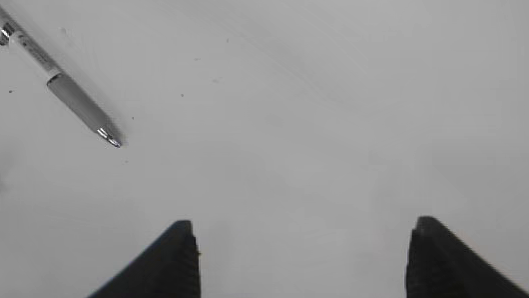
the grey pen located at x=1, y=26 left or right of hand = left
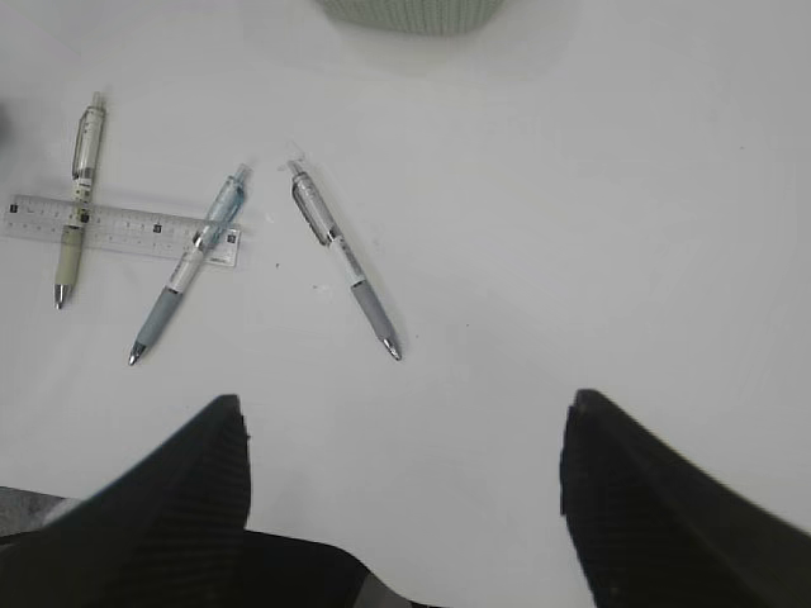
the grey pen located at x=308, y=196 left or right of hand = left
